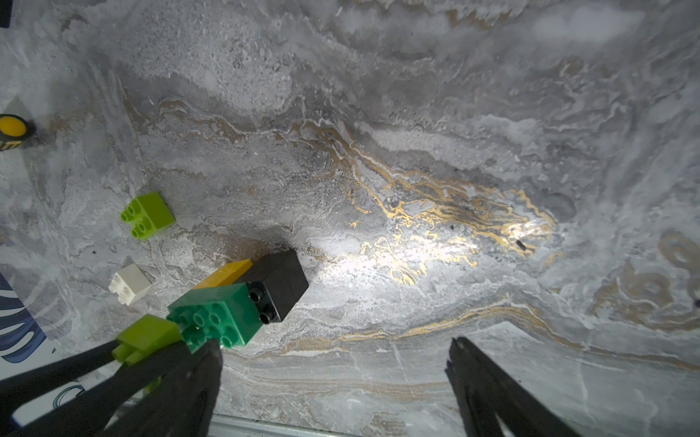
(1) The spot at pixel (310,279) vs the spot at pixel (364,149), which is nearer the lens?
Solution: It's the spot at pixel (364,149).
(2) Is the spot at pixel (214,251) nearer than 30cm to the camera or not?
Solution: Yes.
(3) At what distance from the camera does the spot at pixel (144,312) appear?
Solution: Around 31.4cm.
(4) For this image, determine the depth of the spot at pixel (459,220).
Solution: It's 13.7cm away.
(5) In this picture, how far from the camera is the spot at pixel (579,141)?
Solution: Looks like 10.8cm.
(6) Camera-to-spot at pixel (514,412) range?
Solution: About 6.3cm from the camera.
